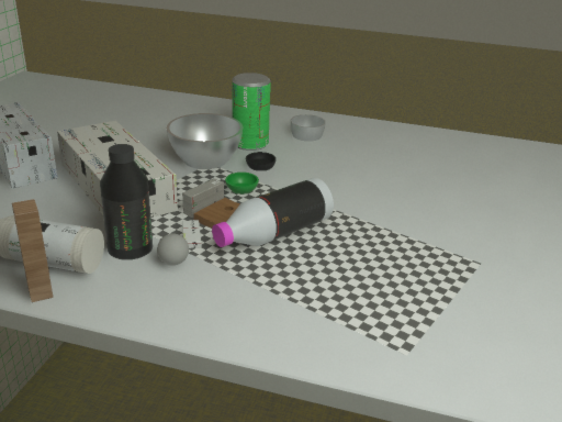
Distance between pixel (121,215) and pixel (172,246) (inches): 3
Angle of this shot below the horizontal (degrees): 30
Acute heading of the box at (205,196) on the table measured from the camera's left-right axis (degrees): 50
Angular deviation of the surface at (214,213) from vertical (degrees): 90
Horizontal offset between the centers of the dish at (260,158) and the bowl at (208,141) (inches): 4
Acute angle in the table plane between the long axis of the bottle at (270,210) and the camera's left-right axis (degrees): 39
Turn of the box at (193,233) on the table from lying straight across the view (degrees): 80
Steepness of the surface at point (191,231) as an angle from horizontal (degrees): 0
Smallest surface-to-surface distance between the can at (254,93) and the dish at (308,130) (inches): 2
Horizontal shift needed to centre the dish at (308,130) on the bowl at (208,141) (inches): 8
